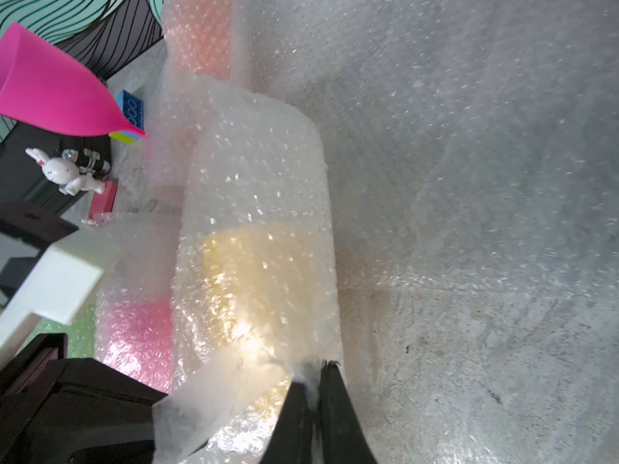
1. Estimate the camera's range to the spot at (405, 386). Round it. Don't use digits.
Twenty centimetres.
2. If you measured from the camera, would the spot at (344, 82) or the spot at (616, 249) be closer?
The spot at (616, 249).
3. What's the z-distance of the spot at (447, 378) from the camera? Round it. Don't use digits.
Nineteen centimetres.
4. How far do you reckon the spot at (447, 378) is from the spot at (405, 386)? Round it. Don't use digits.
Three centimetres.
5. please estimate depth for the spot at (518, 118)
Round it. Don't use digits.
Twenty centimetres.
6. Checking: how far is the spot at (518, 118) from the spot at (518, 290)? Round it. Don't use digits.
Twelve centimetres.
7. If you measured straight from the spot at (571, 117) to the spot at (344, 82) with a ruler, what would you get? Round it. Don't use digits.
Eighteen centimetres.
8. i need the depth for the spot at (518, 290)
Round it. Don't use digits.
Eighteen centimetres.
